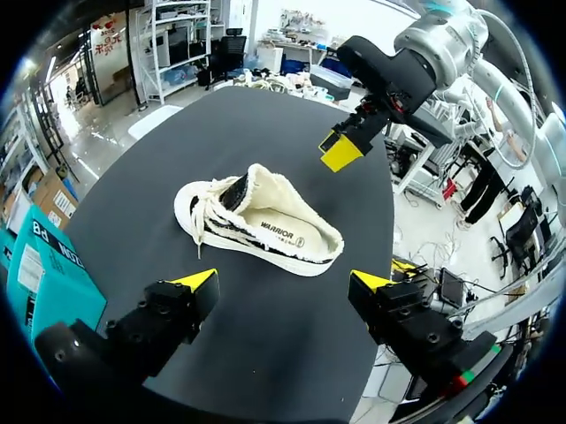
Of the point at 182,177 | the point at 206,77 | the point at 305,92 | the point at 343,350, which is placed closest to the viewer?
the point at 343,350

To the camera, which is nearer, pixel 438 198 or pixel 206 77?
pixel 438 198

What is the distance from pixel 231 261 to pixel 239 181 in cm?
12.3

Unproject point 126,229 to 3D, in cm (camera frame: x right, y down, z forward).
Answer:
(-29.4, 4.0, 25.4)

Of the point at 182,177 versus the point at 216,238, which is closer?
the point at 216,238

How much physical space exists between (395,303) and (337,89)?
159.3 cm

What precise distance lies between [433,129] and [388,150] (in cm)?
93.1

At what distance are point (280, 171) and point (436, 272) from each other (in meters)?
1.021

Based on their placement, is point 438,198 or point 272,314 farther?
point 438,198

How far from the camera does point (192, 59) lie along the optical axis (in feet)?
6.610

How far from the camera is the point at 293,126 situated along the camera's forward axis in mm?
494

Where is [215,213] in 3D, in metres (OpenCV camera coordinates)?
(-0.082, 0.006, 0.210)

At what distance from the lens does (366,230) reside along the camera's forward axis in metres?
0.317

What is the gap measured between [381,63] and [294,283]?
29.7 cm

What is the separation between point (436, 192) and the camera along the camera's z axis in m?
1.392

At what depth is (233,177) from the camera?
23.9 centimetres

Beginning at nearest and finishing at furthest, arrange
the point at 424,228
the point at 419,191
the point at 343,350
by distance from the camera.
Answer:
the point at 343,350 → the point at 424,228 → the point at 419,191

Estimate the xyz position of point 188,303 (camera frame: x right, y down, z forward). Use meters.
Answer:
(-0.043, 0.042, 0.067)

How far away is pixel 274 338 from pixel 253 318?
0.131 feet

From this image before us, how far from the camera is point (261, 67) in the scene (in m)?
2.877

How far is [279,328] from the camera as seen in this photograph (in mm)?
211

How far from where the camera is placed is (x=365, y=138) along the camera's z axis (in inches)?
5.89

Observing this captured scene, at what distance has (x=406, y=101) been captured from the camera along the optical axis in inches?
5.04
